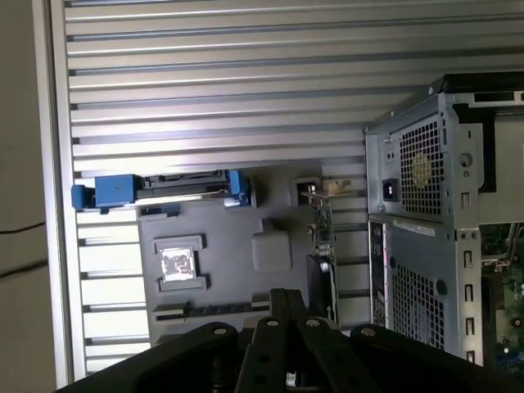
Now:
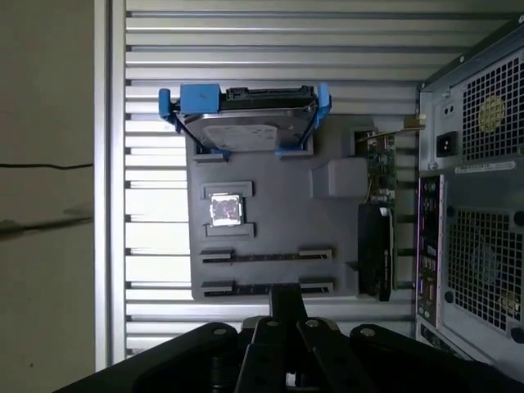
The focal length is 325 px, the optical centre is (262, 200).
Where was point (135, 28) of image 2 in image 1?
[80, 86]
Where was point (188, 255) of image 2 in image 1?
[145, 308]
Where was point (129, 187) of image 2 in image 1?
[84, 244]
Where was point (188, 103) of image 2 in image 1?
[103, 195]
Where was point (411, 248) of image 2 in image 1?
[366, 289]
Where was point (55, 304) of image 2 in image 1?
[46, 331]
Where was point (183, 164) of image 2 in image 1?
[134, 219]
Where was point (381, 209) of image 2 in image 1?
[322, 265]
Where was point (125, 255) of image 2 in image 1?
[83, 312]
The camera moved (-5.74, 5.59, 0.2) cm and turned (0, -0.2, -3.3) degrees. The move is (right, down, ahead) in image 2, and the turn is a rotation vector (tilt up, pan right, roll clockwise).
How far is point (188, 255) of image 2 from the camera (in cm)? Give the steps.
In image 1: (145, 308)
Lens distortion: small
Corrected for the turn = (145, 308) rotated by (0, 0.2, 3.3) degrees = (140, 301)
Disparity in x = 140 - 188 = -48 px
Pixels from centre = 140 - 262 = -122 px
Depth = (focal length · move right - pixels from centre · move ahead) / disparity = (325 · (-5.74) - (-122) · 0.2) / (-48) = (-1865.5 - (-24.4)) / (-48) = -1841.1 / (-48) = 38.4 cm
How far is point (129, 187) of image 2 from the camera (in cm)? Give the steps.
In image 1: (84, 244)
Lens distortion: small
Corrected for the turn = (84, 244) rotated by (0, 0.2, 3.3) degrees = (83, 234)
Disparity in y = 234 - 187 = 47 px
Pixels from centre = 234 - 200 = 34 px
Depth = (focal length · move down - pixels from centre · move ahead) / disparity = (325 · 5.59 - 34 · 0.2) / 47 = (1816.75 - 6.8) / 47 = 1809.95 / 47 = 38.5 cm
